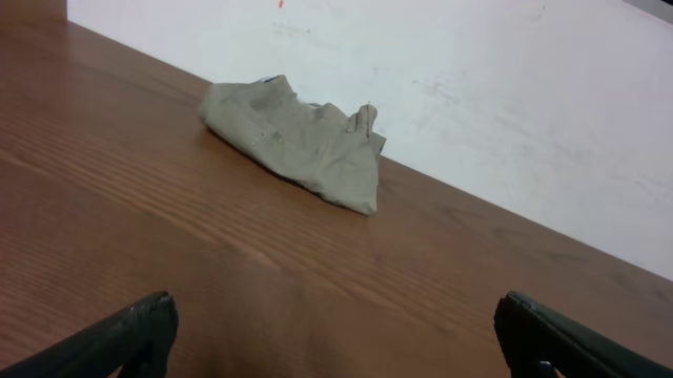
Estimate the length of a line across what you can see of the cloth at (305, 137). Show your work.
Real span ≈ 25.0 cm
Edges: (203, 102), (378, 163)
Span in pixels = √((378 - 203)² + (163 - 102)²) = 185 px
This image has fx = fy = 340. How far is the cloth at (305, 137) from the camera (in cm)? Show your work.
Depth = focal length × real span / span in pixels = 340 × 25.0 / 185 = 45.9 cm
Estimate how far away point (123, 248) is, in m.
0.28
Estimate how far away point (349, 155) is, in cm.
46.4
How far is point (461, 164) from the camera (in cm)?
61.9
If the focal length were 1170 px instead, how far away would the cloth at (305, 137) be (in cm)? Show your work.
Depth = focal length × real span / span in pixels = 1170 × 25.0 / 185 = 158.1 cm
